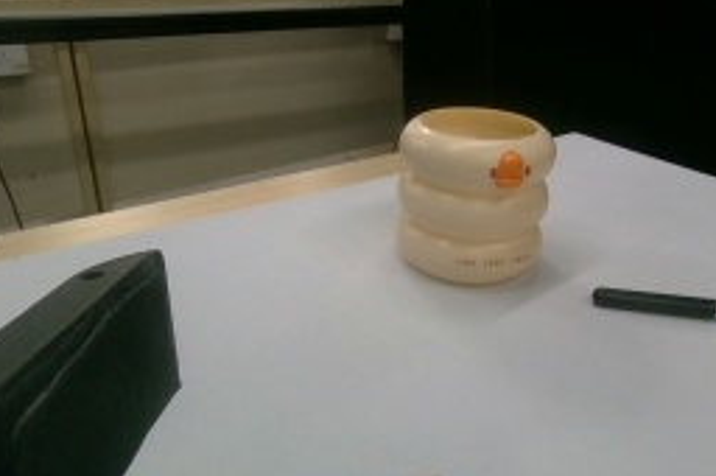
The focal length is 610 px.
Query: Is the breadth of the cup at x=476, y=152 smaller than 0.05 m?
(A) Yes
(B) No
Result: B
